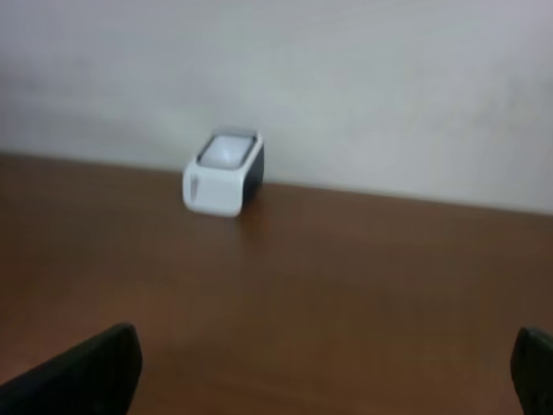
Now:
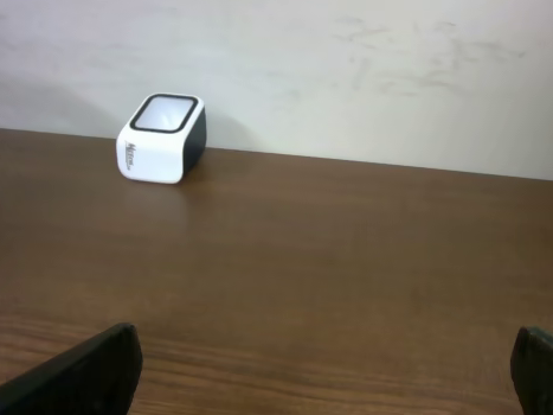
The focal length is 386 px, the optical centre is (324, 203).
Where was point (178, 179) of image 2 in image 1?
[237, 213]
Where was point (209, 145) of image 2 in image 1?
[267, 181]
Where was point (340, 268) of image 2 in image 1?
[394, 308]
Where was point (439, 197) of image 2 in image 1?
[495, 237]
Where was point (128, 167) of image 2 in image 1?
[192, 201]
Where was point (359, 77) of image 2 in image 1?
[413, 116]
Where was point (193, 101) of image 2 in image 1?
[253, 139]
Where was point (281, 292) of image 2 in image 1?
[336, 329]
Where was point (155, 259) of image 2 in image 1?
[217, 289]
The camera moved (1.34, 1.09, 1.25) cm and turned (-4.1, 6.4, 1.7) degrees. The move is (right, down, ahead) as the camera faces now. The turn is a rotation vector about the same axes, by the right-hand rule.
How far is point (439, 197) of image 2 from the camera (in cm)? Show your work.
In image 1: (495, 237)
Lens distortion: small
Corrected for the turn = (495, 237) rotated by (4.1, -6.4, -1.7) degrees = (446, 204)
Parallax in x = 446 - 439 = 7 px, too small to triangulate
Depth ≈ 54.1 cm
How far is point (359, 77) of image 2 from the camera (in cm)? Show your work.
In image 1: (413, 116)
Lens distortion: small
Corrected for the turn = (413, 116) rotated by (4.1, -6.4, -1.7) degrees = (367, 86)
Parallax in y = 86 - 77 = 9 px, too small to triangulate
Depth ≈ 56.6 cm
